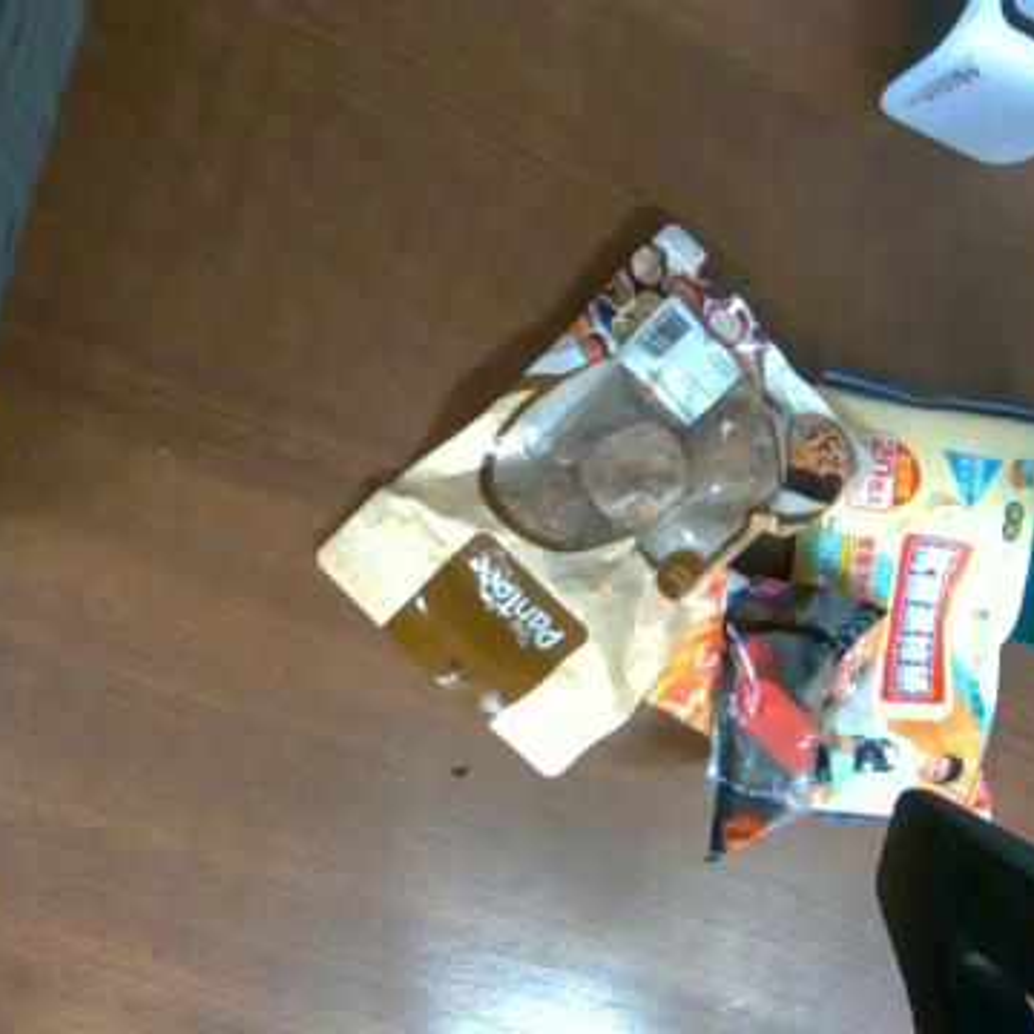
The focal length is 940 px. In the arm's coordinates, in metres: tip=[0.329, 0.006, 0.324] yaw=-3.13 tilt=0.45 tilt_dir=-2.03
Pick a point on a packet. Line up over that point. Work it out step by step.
Packet: pixel (527, 555)
Spot straight below the gripper: (271, 546)
Error right in the image: about 0.111 m
Error up in the image: about -0.002 m
Image right, in the arm's axes = (cos(yaw), sin(yaw)) = (cos(-3.13), sin(-3.13)) = (-1.000, -0.012)
Image up, in the arm's axes = (-sin(yaw), cos(yaw)) = (0.012, -1.000)
Move = error right * image right + error up * image up = 0.111 * (-1.000, -0.012) + (-0.002) * (0.012, -1.000) = (-0.111, 0.001) m
Target = tip + move = (0.329, 0.006) + (-0.111, 0.001) = (0.218, 0.007) m
Length of the move = sqrt((-0.111)^2 + 0.001^2) = 0.111 m
Lined up to begin with (within 0.02 m)? 0.111 >= 0.02, so no
